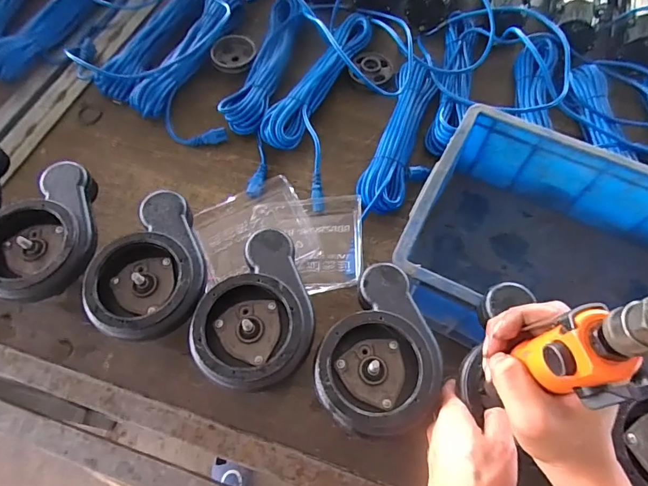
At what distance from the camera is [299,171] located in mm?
746

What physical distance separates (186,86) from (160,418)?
0.597 metres

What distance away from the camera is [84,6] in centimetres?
92.4

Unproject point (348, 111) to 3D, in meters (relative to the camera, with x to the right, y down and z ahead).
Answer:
(0.049, -0.263, 0.844)

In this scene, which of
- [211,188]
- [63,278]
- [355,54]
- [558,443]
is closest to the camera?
[558,443]

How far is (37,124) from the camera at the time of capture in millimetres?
789

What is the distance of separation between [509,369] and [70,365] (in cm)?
58.4

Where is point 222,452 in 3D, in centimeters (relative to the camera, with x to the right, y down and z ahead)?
(-12.8, 26.4, 53.4)

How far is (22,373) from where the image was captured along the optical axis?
1.892 ft

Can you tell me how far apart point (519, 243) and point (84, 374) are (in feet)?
2.206

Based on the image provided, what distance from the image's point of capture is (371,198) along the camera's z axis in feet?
2.200

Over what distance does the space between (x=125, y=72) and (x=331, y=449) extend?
2.473 feet

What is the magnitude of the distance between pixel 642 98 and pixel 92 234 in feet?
3.125

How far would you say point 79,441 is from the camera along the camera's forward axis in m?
0.536

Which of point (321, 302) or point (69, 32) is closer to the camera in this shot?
point (321, 302)

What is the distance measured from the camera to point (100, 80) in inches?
31.41

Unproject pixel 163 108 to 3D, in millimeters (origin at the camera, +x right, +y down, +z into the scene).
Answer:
(-297, -249, 783)

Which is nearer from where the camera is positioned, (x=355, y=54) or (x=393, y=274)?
(x=393, y=274)

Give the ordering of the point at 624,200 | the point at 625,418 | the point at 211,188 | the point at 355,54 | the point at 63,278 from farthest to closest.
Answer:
the point at 355,54 → the point at 211,188 → the point at 624,200 → the point at 63,278 → the point at 625,418

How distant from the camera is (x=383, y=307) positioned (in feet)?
1.430

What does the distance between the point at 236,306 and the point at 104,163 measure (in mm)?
469

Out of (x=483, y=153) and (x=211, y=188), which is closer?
(x=483, y=153)

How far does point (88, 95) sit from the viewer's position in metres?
0.832
